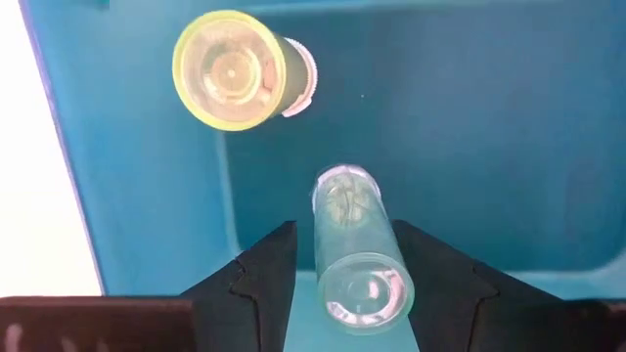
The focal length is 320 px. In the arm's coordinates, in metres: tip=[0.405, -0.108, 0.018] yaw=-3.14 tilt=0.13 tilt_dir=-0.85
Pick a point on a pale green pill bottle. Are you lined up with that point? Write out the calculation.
Pale green pill bottle: at (357, 248)
Going straight down, the gripper lands at: (345, 231)
Offset right in the picture ≈ 0.002 m
Offset up in the picture ≈ 0.010 m (as if seen from straight overhead; perspective puts the point's pixel below the landing spot)
Picture right, in the arm's axes = (cos(yaw), sin(yaw)) = (cos(-3.14), sin(-3.14)) = (-1.000, -0.002)
Picture up, in the arm's axes = (-sin(yaw), cos(yaw)) = (0.002, -1.000)
Move = offset right × picture right + offset up × picture up = 0.002 × (-1.000, -0.002) + 0.010 × (0.002, -1.000) = (-0.002, -0.010) m
Target = tip + move = (0.405, -0.108) + (-0.002, -0.010) = (0.403, -0.118) m
Distance to move = √((-0.002)² + (-0.010)²) = 0.010 m
Lined up (within 0.02 m)? 0.010 < 0.02, so yes
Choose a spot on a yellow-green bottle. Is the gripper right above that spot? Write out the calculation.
Yellow-green bottle: at (235, 67)
Going straight down, the gripper lands at: (345, 231)
Offset right in the picture ≈ -0.023 m
Offset up in the picture ≈ 0.051 m
Picture right, in the arm's axes = (cos(yaw), sin(yaw)) = (cos(-3.14), sin(-3.14)) = (-1.000, -0.002)
Picture up, in the arm's axes = (-sin(yaw), cos(yaw)) = (0.002, -1.000)
Move = offset right × picture right + offset up × picture up = -0.023 × (-1.000, -0.002) + 0.051 × (0.002, -1.000) = (0.023, -0.051) m
Target = tip + move = (0.405, -0.108) + (0.023, -0.051) = (0.428, -0.159) m
Distance to move = √(0.023² + (-0.051)²) = 0.056 m
Lined up (within 0.02 m)? 0.056 ≥ 0.02, so no
